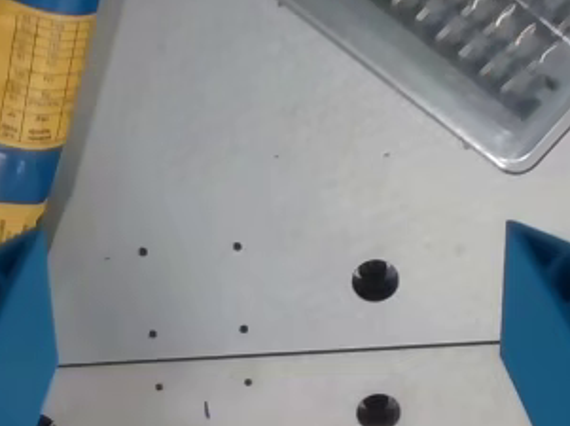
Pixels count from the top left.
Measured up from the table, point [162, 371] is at 0.0 cm.
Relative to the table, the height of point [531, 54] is 1.5 cm.
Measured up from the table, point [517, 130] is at 1.6 cm.
